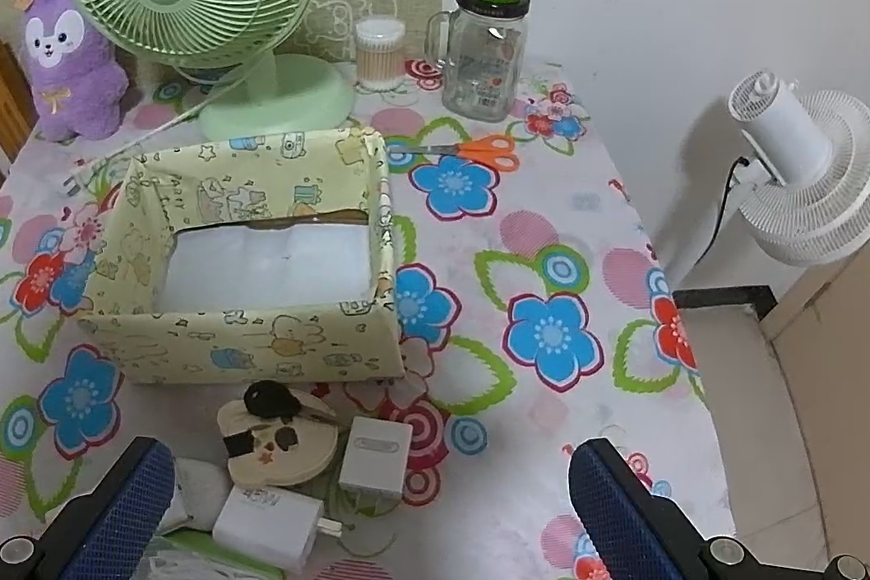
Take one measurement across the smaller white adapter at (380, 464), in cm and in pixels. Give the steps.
True size ≈ 4.0 cm
Opposite edges: (342, 458), (405, 469)
Apparent size = sqrt((405 - 342)^2 + (469 - 458)^2) = 64 px
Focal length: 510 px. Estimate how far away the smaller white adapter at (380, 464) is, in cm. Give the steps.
Depth = focal length * true size / apparent size = 510 * 4.0 / 64 = 31.9 cm
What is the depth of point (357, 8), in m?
0.532
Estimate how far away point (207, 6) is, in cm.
31.6
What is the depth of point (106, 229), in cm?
31.6
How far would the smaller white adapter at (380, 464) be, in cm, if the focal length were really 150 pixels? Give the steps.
Depth = focal length * true size / apparent size = 150 * 4.0 / 64 = 9.4 cm
